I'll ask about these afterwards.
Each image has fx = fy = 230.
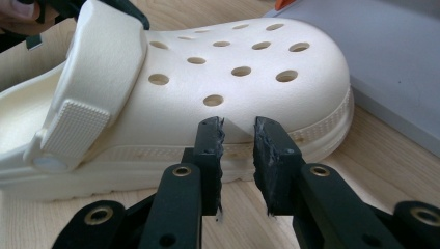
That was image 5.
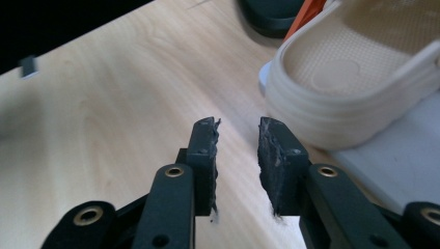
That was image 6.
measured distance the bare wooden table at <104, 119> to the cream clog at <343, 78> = 8.8 inches
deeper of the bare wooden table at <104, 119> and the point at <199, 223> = the bare wooden table at <104, 119>
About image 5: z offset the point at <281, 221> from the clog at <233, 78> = 1.2 inches
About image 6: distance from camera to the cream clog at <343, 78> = 6.2 inches
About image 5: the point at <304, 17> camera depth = 8.4 inches
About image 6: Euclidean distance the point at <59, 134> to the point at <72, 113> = 1.1 inches
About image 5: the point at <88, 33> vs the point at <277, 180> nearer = the point at <277, 180>
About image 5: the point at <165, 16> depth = 11.2 inches
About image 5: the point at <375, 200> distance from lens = 5.0 inches
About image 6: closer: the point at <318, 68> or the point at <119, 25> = the point at <318, 68>
